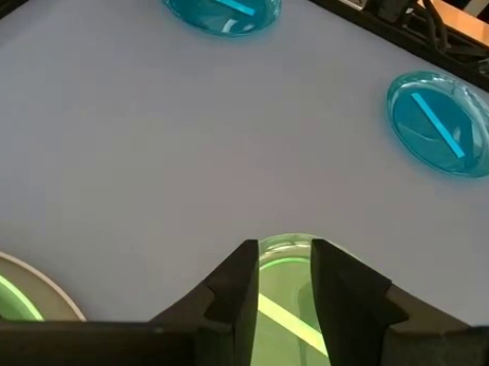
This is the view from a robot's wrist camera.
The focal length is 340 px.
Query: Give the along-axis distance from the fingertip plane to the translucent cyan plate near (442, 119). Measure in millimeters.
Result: Roughly 331 mm
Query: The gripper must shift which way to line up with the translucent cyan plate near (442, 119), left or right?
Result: Right
